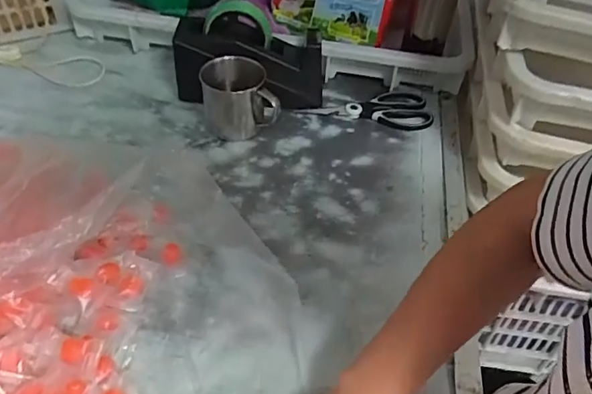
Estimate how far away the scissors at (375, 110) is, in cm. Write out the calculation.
Edge pixels: (299, 110), (421, 129)
Physical size across the line of sight ≈ 18.0 cm
Size in pixels = √((421 − 299)² + (129 − 110)²) = 123 px
Focal length ≈ 500 px
Depth = focal length × physical size / size in pixels = 500 × 18.0 / 123 = 73.2 cm
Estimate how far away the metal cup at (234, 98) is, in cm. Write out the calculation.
Edge pixels: (238, 55), (238, 141)
Physical size across the line of sight ≈ 11.3 cm
Size in pixels = 141 − 55 = 86 px
Depth = focal length × physical size / size in pixels = 500 × 11.3 / 86 = 65.7 cm
